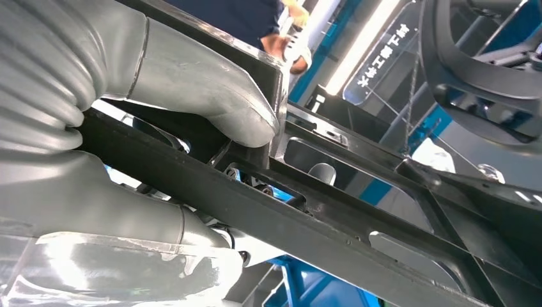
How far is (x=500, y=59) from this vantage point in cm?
29.7

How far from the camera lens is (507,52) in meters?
0.30

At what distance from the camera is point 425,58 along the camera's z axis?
0.30 meters

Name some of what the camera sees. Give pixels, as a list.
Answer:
- person (284,38)

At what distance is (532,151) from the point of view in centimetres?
22.7
